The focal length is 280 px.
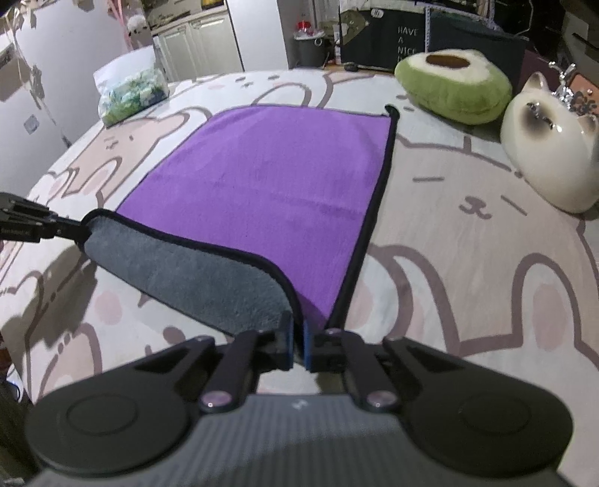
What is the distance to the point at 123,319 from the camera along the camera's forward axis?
21.3 cm

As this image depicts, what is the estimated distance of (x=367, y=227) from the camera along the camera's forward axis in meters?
0.232

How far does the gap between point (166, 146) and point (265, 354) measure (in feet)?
1.332

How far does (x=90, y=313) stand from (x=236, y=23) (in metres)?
2.354

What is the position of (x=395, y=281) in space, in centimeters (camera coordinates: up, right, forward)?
(-2.0, 7.4, 20.3)

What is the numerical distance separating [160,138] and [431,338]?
480 millimetres

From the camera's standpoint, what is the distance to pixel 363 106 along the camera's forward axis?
14.48 inches

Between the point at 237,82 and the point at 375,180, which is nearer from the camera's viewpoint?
the point at 375,180

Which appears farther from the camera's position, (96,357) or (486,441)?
(96,357)

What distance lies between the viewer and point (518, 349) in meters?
0.152

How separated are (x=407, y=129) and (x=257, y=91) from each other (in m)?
0.293

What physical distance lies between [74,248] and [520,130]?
582 millimetres

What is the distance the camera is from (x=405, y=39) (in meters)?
1.367

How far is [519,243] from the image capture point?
20.2cm

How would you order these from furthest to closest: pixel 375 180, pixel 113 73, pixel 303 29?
pixel 303 29, pixel 113 73, pixel 375 180

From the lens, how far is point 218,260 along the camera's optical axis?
0.691ft

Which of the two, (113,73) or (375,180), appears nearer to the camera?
(375,180)

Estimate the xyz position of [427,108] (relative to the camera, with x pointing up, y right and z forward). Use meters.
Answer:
(0.212, 0.186, 0.333)

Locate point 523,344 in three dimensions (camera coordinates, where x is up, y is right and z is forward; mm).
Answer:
(-68, 172, 153)

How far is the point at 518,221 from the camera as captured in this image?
21.6 cm

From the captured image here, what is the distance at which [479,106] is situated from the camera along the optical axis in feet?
0.849

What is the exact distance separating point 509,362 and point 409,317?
89 mm

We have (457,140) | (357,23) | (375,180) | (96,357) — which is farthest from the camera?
(357,23)
